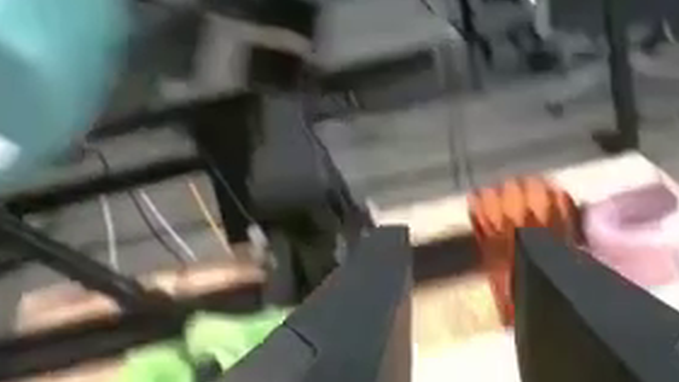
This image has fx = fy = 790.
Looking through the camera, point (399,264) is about 3.6 inches away.
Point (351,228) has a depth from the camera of 31.5 inches.
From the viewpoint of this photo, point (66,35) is 9.3 inches away.
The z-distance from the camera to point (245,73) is 16.1 inches.
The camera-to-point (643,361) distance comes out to 2.6 inches.
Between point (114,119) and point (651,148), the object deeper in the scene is point (651,148).
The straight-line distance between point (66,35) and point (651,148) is 125.0 inches.
